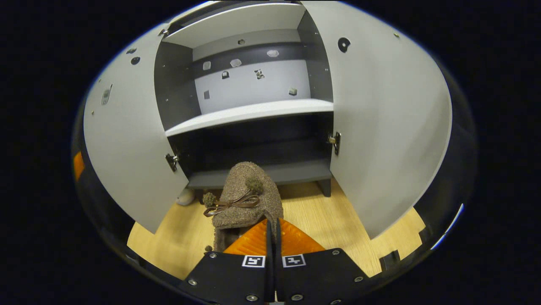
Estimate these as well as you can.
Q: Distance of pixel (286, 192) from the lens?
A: The range from the camera to pixel (286, 192) is 19.0 in.
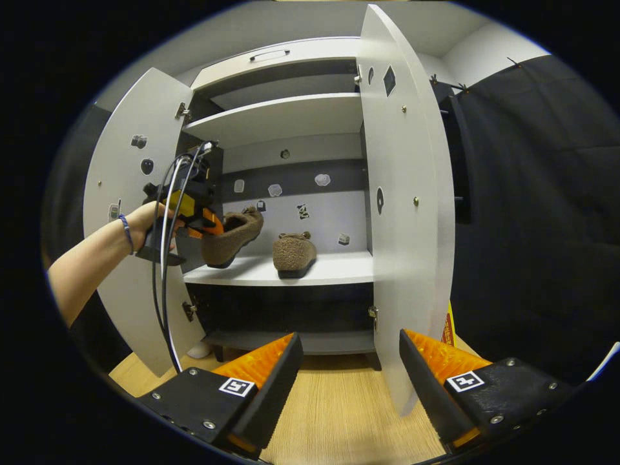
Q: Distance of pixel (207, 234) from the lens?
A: The range from the camera to pixel (207, 234) is 16.3 in.
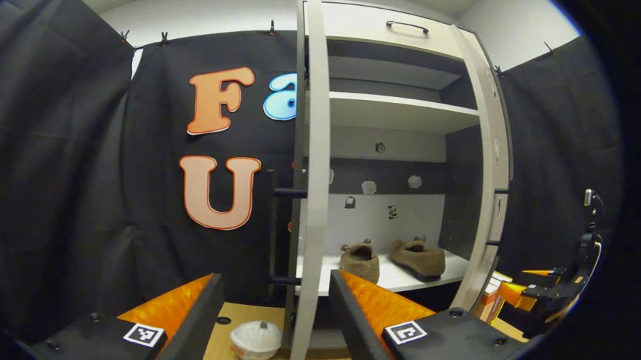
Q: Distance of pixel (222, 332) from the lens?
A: The range from the camera to pixel (222, 332) is 24.6 in.
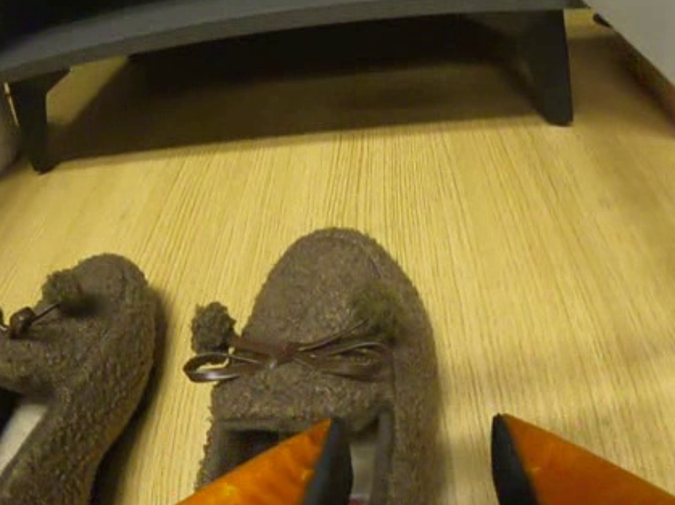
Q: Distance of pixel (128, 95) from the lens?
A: The range from the camera to pixel (128, 95) is 20.5 in.
